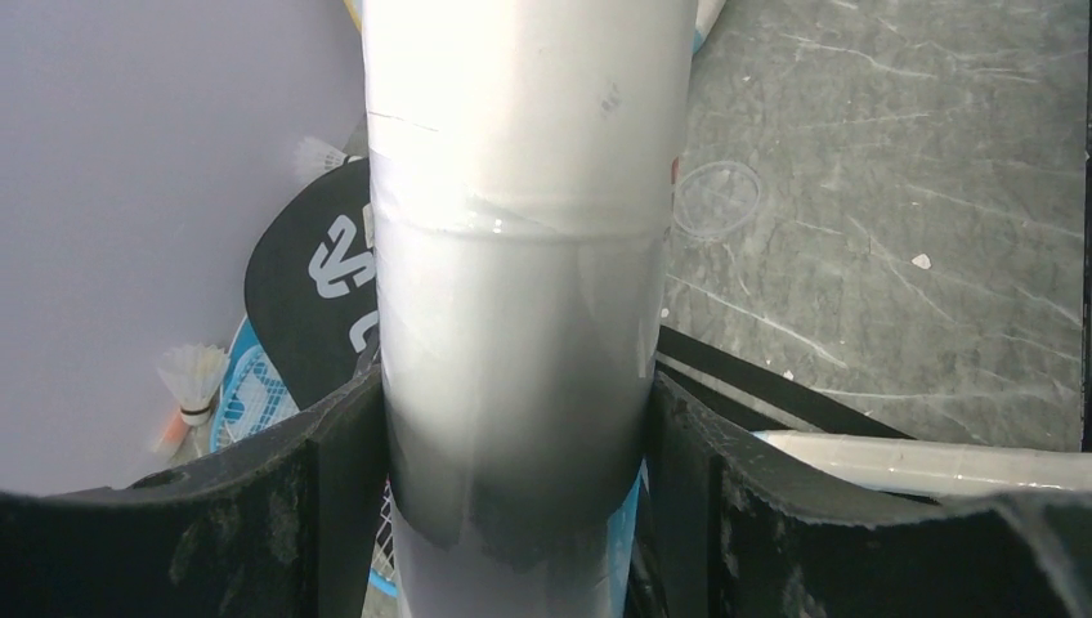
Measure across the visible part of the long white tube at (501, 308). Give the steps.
Physical span ≈ 5.6 cm
Edge pixels: (380, 308), (658, 308)
Apparent span = 658 - 380 = 278 px
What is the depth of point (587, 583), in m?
0.128
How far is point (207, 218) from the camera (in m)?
0.587
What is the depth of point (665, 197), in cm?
10.4
